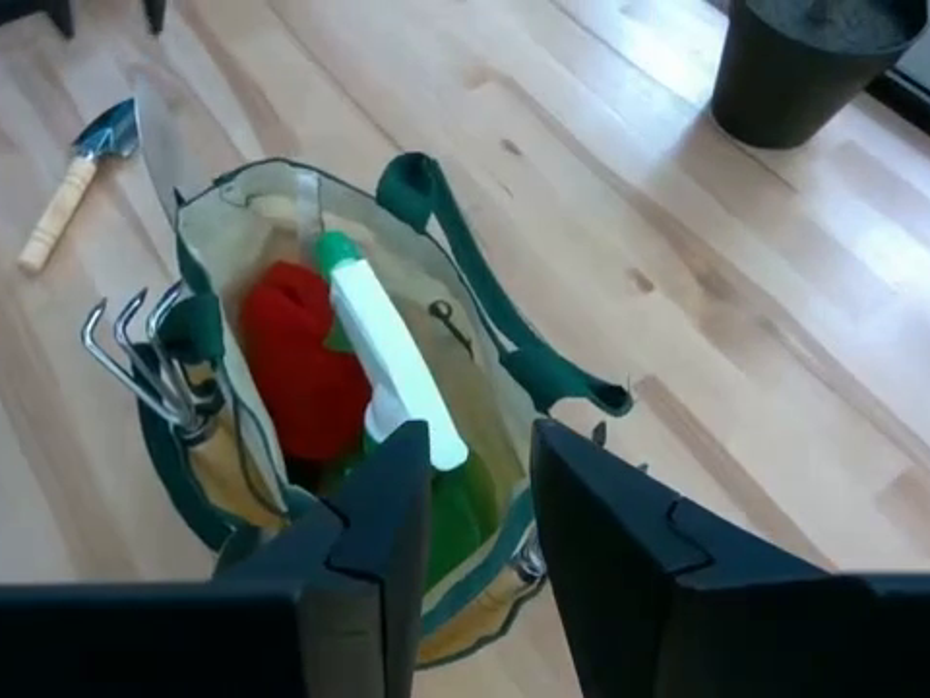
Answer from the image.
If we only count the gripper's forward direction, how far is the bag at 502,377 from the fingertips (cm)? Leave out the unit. 12.1
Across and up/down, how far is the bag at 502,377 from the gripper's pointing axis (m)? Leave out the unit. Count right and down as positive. (0.015, 0.039)
